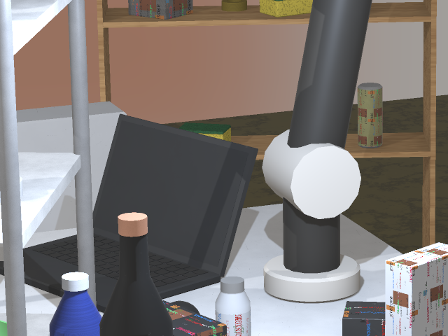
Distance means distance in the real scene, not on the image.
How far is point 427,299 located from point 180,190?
2.136 feet

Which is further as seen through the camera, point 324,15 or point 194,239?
point 194,239

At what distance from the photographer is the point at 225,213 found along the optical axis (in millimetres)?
2811

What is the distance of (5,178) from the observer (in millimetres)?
2148

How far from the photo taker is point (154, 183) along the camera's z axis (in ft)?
9.61

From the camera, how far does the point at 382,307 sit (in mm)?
2597

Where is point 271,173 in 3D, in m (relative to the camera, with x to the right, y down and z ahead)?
(0.064, 0.008, 2.723)

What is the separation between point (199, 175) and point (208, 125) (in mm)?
1478

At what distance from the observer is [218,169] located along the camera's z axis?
2839 mm

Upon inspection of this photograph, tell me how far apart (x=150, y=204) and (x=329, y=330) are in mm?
437

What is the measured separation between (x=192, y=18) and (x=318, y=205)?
1.58 metres

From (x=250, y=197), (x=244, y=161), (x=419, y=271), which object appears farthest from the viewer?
(x=250, y=197)

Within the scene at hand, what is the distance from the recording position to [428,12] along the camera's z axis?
4215mm

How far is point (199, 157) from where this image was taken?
113.00 inches

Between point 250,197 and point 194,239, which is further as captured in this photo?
point 250,197

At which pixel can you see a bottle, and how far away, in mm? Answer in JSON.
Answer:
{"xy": [234, 306], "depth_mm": 2492}

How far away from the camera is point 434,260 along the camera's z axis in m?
2.32

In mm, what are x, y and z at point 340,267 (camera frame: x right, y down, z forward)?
(160, 136, 2742)
